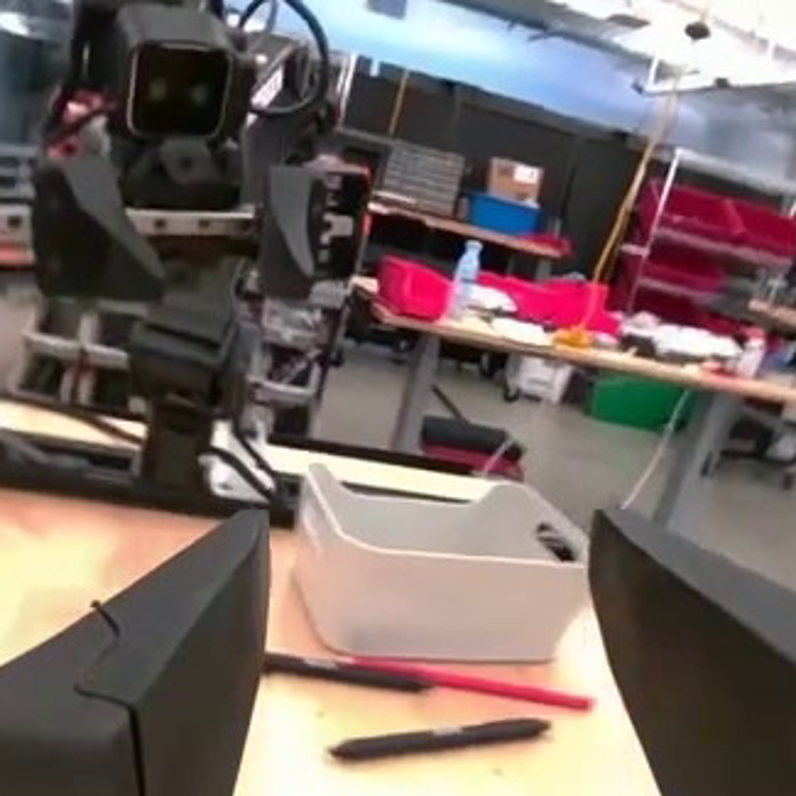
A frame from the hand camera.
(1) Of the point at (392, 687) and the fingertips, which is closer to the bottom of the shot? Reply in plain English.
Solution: The point at (392, 687) is closer to the bottom edge than the fingertips.
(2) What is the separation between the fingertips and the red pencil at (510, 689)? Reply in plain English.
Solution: Straight-line range from the fingertips to the red pencil at (510, 689): 0.430m.
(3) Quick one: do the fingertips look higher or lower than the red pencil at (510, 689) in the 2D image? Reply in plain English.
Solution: In the 2D image, the fingertips appear higher than the red pencil at (510, 689).
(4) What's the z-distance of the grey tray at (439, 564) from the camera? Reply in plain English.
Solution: In camera coordinates, the grey tray at (439, 564) has a depth of 0.486m.
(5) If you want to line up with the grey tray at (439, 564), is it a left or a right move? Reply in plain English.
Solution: The grey tray at (439, 564) lies to the gripper's right.
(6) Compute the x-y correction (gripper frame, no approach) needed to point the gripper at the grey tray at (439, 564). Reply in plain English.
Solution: The sideways and vertical offset from the gripper's axis to the grey tray at (439, 564) is 0.043m right and 0.206m down.
